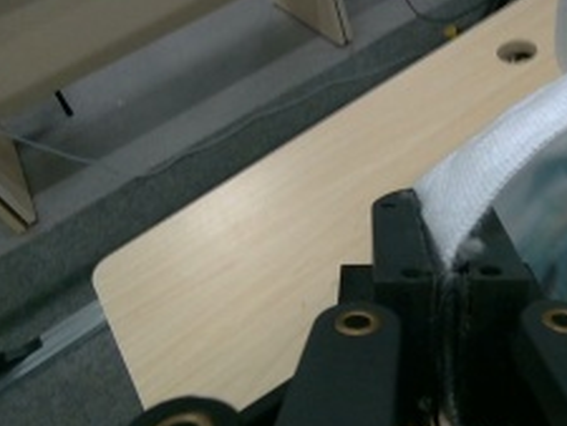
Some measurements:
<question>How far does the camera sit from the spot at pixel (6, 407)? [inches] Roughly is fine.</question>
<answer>Maybe 56 in.</answer>
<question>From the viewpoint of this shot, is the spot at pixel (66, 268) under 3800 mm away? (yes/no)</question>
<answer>Yes.</answer>
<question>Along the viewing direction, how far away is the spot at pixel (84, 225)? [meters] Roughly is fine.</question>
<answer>It's roughly 1.84 m from the lens.</answer>
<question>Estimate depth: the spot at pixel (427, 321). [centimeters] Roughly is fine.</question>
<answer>Approximately 8 cm.</answer>
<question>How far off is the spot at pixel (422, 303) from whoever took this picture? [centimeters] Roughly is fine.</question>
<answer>8 cm, roughly.</answer>
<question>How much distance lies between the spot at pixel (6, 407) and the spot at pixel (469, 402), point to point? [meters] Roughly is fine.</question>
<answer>Straight line: 1.56 m.</answer>
